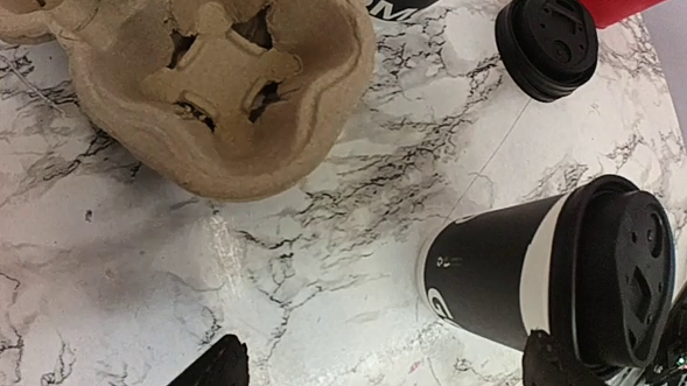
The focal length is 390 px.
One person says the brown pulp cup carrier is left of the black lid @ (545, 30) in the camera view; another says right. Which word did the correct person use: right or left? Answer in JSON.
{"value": "left"}
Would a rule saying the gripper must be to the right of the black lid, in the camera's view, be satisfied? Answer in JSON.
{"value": "no"}
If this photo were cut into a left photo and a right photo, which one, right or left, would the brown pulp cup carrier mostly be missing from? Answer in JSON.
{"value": "right"}
